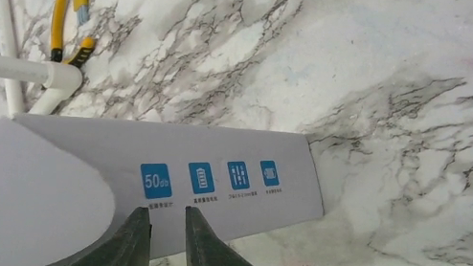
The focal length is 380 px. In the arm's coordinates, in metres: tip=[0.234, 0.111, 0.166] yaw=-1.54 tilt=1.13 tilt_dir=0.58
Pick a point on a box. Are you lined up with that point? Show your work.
Box: at (208, 172)
Spot straight below the gripper: (166, 215)
Error right in the picture ~ -0.015 m (measured in the arm's xy plane; from this camera angle, the point appears right of the landing spot)
Error up in the picture ~ 0.016 m
Picture right, in the arm's axes = (cos(yaw), sin(yaw)) = (cos(-1.54), sin(-1.54)) = (0.031, -1.000)
Picture up, in the arm's axes = (-sin(yaw), cos(yaw)) = (1.000, 0.031)
Move = error right * picture right + error up * picture up = -0.015 * (0.031, -1.000) + 0.016 * (1.000, 0.031) = (0.016, 0.015) m
Target = tip + move = (0.234, 0.111) + (0.016, 0.015) = (0.250, 0.126) m
Length of the move = sqrt(0.016**2 + 0.015**2) = 0.022 m
Lined up (within 0.02 m)? 0.022 >= 0.02, so no
